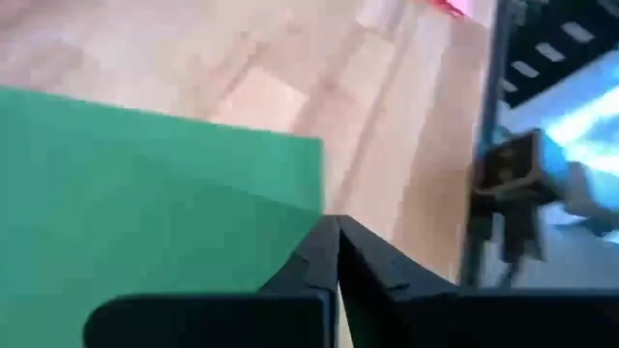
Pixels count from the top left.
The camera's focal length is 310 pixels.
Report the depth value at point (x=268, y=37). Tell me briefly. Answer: It's 227 mm away.
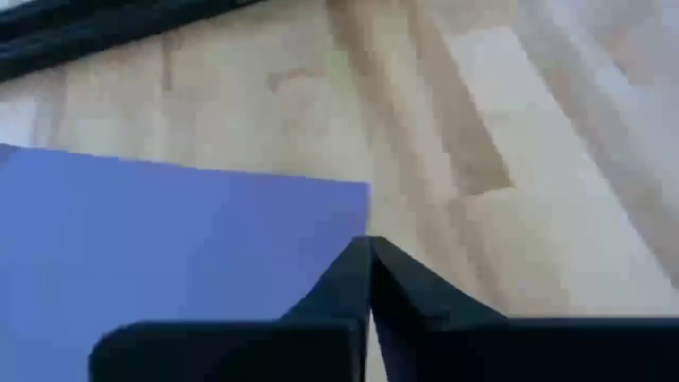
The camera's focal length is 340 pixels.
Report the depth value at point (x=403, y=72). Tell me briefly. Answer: It's 236 mm away.
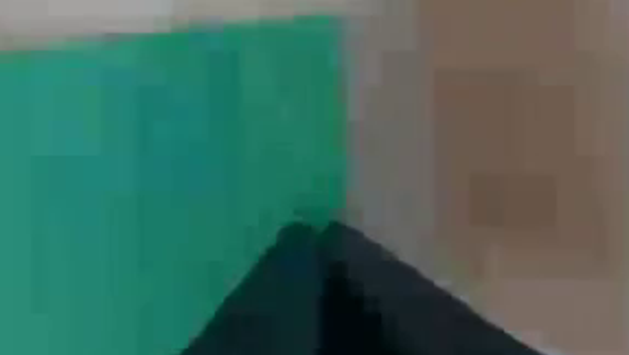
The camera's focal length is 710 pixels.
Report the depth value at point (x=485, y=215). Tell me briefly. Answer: It's 117 mm away.
